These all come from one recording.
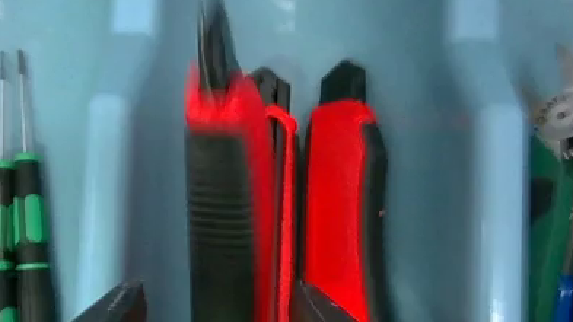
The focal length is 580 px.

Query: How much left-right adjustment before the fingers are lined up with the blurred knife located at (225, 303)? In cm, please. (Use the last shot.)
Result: 0.3 right
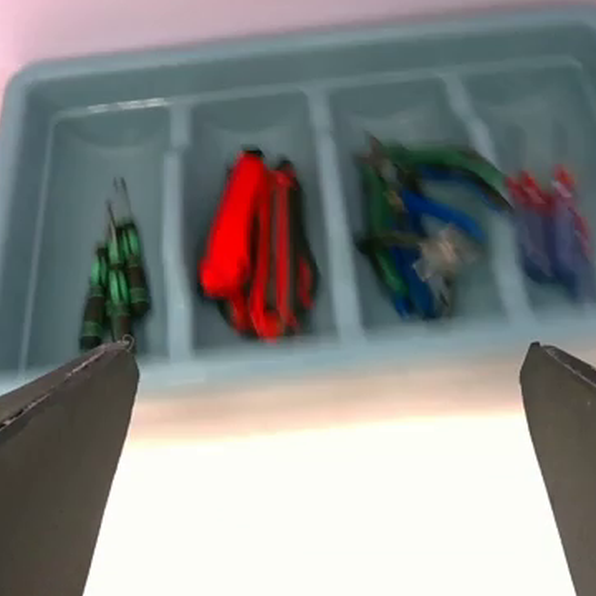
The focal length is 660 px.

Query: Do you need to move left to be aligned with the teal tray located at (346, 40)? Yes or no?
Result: No
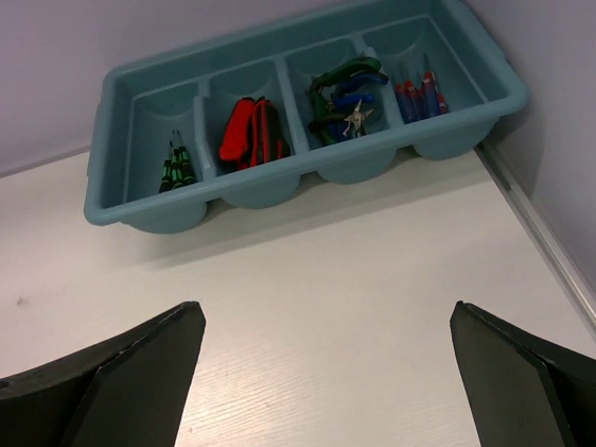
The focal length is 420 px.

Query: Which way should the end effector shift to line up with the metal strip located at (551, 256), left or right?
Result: right
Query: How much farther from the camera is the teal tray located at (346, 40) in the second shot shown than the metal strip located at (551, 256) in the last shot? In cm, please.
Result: 9.6
